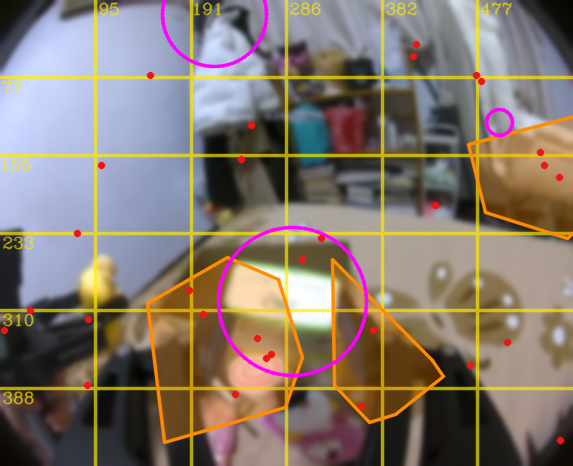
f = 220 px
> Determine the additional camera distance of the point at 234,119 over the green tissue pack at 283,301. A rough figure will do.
0.75 m
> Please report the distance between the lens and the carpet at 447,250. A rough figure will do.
0.36 m
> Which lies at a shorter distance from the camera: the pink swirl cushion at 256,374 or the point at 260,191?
The pink swirl cushion at 256,374
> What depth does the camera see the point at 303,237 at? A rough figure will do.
0.52 m
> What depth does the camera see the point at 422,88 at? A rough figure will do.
0.84 m
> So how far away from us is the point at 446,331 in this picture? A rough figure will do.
0.23 m
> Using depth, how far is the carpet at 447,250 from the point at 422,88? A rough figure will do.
1.08 m
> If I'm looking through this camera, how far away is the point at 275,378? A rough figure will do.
0.21 m
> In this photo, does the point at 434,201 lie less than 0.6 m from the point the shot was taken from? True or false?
False
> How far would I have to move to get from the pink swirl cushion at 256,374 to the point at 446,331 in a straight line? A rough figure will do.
0.27 m
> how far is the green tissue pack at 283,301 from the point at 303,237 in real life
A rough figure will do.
0.42 m
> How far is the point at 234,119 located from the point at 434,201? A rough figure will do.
1.13 m
